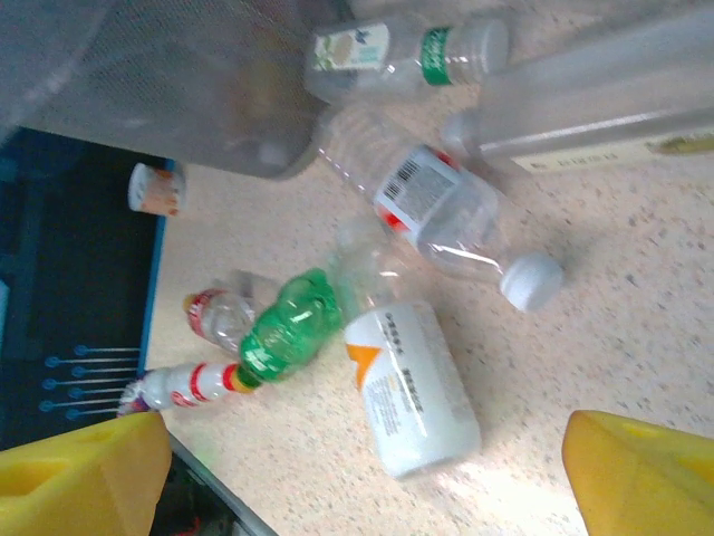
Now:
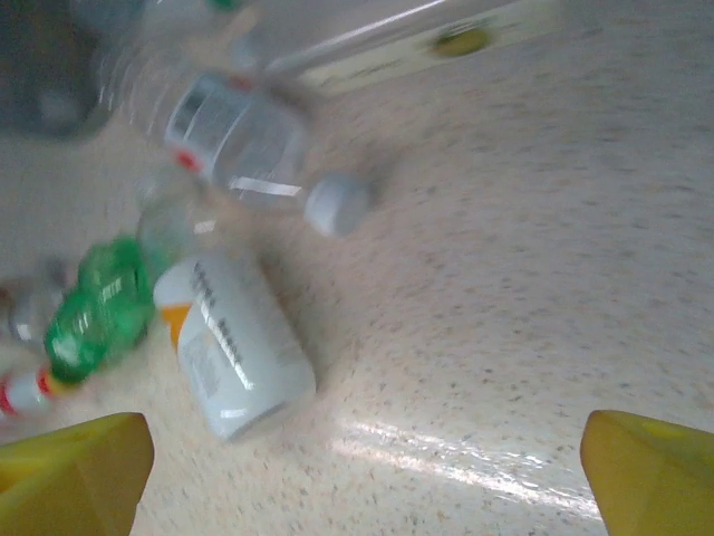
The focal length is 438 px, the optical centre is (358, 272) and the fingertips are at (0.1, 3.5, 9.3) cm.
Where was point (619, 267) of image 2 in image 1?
out of view
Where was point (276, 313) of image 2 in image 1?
[451, 367]
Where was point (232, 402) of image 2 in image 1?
[407, 446]
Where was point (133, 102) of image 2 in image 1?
[350, 162]
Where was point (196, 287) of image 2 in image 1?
[386, 335]
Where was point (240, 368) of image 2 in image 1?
[419, 418]
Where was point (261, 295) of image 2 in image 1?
[440, 349]
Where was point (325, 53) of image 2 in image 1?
[540, 144]
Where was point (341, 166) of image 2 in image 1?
[534, 241]
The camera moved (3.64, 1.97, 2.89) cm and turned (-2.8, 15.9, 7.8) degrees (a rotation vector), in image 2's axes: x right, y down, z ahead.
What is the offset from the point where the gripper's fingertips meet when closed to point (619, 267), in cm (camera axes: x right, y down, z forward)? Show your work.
In image 1: out of view, so can't triangulate
Estimated depth ≈ 19.4 cm
Right of the camera = (x - centre x) · depth / focal length = (619 - 358) · 19.4 / 438 = 11.6 cm
Down from the camera = (y - centre y) · depth / focal length = (267 - 272) · 19.4 / 438 = -0.2 cm
Offset = (right, down, depth) - fingertips = (11.6, -0.2, 19.4) - (0.1, 3.5, 9.3) = (11.5, -3.7, 10.1) cm
Between the fingers? no
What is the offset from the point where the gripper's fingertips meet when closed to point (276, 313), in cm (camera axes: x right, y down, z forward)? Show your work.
In image 1: (451, 367)
Lens distortion: small
Without the rotation = (451, 367) rotated by (2.8, -15.9, -7.8) degrees = (338, 338)
Parallax in x = 338 - 276 = 62 px
Pixels from centre = 338 - 358 = -20 px
Depth = (focal length · move right - pixels from centre · move ahead) / parallax = (438 · 3.64 - (-20) · 2.89) / 62 = (1594.32 - (-57.8)) / 62 = 1652.12 / 62 = 26.6 cm
Right of the camera = (x - centre x) · depth / focal length = (276 - 358) · 26.6 / 438 = -5.0 cm
Down from the camera = (y - centre y) · depth / focal length = (313 - 272) · 26.6 / 438 = 2.5 cm
Offset = (right, down, depth) - fingertips = (-5.0, 2.5, 26.6) - (0.1, 3.5, 9.3) = (-5.1, -1.0, 17.3) cm
Between the fingers? no
